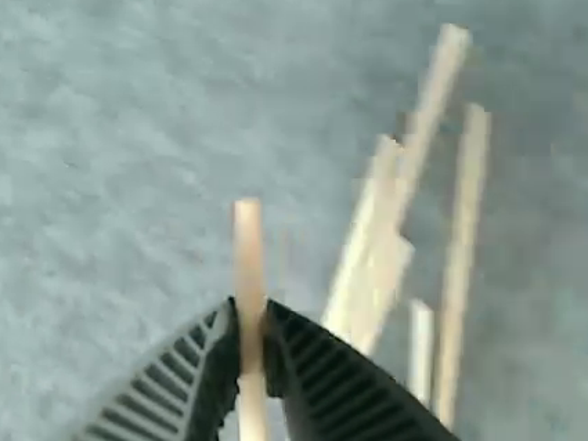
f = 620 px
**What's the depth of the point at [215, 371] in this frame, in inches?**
4.4 inches

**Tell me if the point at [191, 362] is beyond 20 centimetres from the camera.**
no

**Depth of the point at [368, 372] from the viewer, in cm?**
10.3 centimetres

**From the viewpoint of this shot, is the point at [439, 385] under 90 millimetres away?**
no

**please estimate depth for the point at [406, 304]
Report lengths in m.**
0.217 metres

